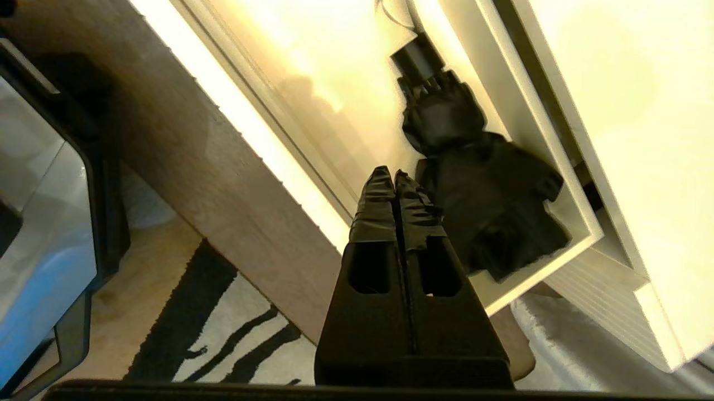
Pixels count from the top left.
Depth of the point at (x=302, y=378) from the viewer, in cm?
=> Roughly 78.7 cm.
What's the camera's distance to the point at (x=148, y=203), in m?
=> Roughly 0.631 m.
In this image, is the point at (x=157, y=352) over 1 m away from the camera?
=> No.
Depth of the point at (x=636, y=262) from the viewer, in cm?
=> Roughly 32.0 cm.
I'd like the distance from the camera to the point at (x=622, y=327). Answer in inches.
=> Roughly 16.1 in.
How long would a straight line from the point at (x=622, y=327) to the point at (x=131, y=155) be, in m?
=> Roughly 0.754 m.
